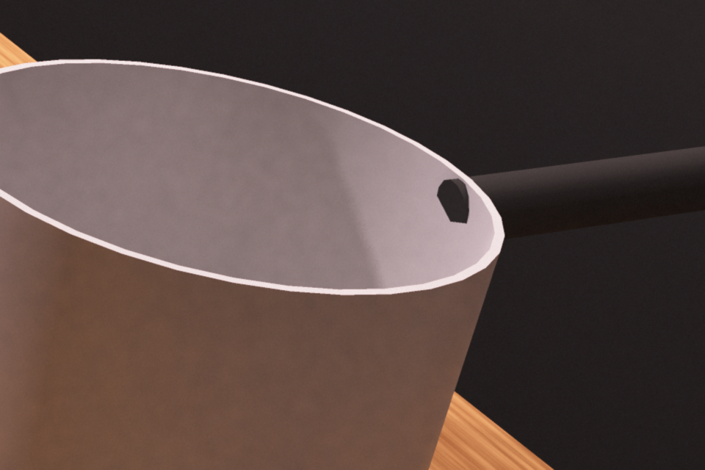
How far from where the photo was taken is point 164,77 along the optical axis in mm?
609

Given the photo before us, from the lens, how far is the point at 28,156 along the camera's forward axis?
59.1cm

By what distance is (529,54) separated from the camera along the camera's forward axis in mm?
1067

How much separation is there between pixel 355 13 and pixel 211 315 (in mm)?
746

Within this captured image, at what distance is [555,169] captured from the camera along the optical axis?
59.1 cm

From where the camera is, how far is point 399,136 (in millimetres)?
601

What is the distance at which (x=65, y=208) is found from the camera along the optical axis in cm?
61.2

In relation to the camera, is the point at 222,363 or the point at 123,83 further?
the point at 123,83

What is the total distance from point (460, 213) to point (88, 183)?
130 mm

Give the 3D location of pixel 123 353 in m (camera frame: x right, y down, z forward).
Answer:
(-0.060, 0.031, 0.471)

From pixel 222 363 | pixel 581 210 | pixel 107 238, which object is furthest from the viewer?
pixel 107 238

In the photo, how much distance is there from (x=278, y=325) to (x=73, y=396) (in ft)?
0.194

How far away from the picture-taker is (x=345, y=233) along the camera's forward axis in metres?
0.619

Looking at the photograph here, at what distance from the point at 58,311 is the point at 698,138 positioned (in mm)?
568

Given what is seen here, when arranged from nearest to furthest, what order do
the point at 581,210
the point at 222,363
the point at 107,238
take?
1. the point at 222,363
2. the point at 581,210
3. the point at 107,238

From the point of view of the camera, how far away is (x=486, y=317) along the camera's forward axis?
1.107m

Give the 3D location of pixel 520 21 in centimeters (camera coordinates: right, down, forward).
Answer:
(9.9, -12.6, 107.2)

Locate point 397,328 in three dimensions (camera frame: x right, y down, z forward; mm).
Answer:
(12, 25, 487)

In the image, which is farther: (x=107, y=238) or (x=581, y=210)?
(x=107, y=238)

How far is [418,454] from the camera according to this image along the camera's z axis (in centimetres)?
53.0

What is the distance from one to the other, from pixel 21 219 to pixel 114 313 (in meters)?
0.035

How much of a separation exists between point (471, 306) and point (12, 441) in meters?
0.133
